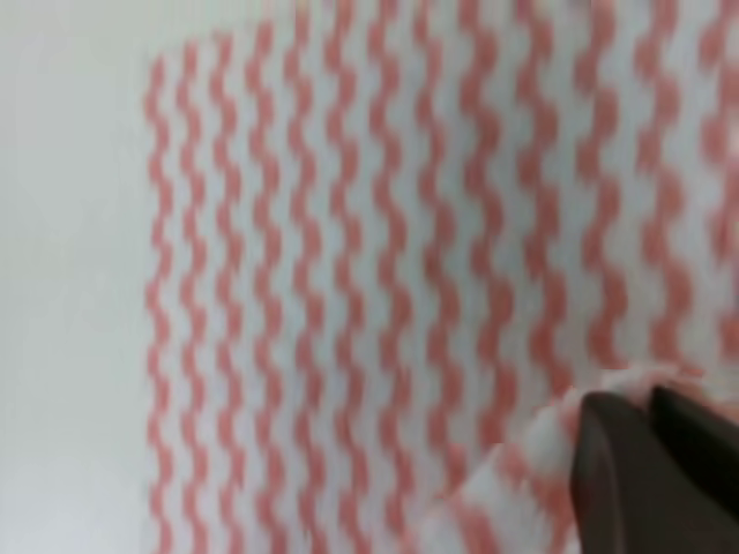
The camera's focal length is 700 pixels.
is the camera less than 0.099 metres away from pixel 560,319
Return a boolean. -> False
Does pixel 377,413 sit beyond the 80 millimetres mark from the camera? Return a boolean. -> True
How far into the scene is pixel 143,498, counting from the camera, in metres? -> It's roughly 0.230 metres from the lens.
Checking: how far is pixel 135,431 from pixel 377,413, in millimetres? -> Close to 92 millimetres.
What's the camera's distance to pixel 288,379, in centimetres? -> Depth: 20.5 centimetres.
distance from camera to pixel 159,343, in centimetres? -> 22.9 centimetres or so.
